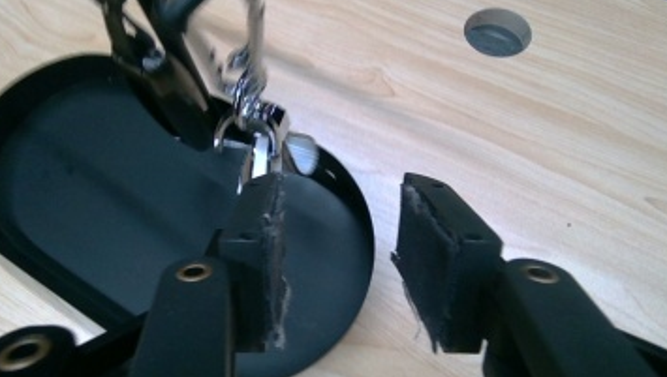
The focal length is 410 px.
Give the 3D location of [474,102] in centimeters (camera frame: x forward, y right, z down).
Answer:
(30.1, 10.1, -6.2)

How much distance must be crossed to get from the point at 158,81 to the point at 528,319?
0.17 meters

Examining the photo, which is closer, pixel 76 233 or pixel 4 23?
pixel 76 233

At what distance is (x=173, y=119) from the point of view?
20.1 centimetres

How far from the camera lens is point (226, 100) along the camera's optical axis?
21.9cm

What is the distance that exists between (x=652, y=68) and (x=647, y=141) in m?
0.06

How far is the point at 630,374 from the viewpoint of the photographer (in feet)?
0.17

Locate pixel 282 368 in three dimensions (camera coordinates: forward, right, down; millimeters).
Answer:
(230, -29, 103)

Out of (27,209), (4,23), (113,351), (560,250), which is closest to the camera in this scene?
(113,351)

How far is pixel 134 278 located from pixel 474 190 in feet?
0.75

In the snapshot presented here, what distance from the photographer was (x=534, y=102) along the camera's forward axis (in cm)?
29.9

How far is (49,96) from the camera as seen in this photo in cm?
30.9

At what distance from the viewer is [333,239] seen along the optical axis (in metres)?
0.26

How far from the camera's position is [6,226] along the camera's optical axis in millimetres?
270

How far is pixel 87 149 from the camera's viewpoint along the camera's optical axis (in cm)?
29.3

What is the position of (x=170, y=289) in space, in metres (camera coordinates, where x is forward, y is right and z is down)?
(0.065, -0.027, 0.017)

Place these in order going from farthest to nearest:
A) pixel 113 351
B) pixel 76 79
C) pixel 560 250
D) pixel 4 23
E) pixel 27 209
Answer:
pixel 4 23 → pixel 76 79 → pixel 27 209 → pixel 560 250 → pixel 113 351

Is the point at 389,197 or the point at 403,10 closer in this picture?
the point at 389,197

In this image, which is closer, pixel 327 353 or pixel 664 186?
pixel 327 353

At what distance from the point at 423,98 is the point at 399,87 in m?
0.02

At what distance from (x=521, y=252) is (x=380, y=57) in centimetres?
17.4

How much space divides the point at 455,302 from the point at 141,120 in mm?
288

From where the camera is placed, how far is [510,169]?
278mm
